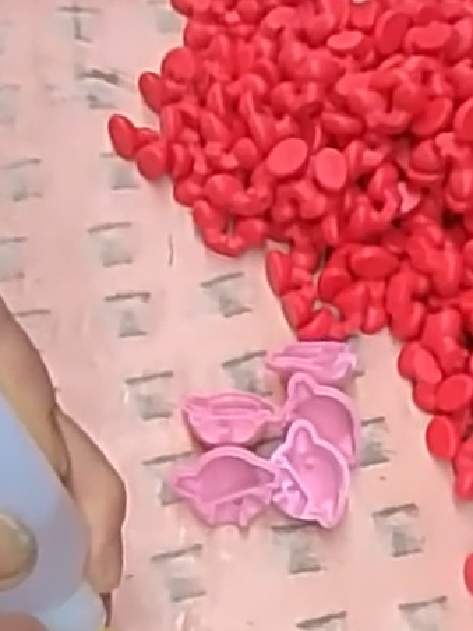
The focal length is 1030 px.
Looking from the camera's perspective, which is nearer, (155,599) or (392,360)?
(155,599)

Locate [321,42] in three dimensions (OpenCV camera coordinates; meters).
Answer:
(0.035, -0.110, 0.442)

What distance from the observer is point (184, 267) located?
424 millimetres

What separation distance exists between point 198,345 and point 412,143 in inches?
4.49

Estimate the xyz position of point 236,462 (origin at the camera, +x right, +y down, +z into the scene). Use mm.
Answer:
(0, 52, 361)

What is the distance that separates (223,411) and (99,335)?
0.200 feet

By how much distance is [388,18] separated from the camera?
0.43 metres

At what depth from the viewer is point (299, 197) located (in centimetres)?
41.1

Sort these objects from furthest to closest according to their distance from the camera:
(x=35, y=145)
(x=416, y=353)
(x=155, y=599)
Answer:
(x=35, y=145) > (x=416, y=353) > (x=155, y=599)

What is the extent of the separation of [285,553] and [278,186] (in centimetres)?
14.3

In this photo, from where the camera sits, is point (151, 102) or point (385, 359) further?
point (151, 102)

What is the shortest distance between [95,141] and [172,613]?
207 millimetres

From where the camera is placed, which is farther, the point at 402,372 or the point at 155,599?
the point at 402,372

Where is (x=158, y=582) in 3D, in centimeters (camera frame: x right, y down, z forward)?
(-2.8, 9.4, 35.6)

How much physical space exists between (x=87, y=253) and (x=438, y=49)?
0.16 metres

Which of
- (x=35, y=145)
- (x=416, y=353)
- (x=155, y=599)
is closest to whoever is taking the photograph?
(x=155, y=599)

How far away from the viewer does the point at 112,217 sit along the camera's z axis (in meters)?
0.43

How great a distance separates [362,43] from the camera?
1.430ft

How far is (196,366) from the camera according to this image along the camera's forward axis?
0.40 meters

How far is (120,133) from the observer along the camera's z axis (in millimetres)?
446

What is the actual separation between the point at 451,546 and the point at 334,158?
0.504 ft

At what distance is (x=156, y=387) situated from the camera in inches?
15.56

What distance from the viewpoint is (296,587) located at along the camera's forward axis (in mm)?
355
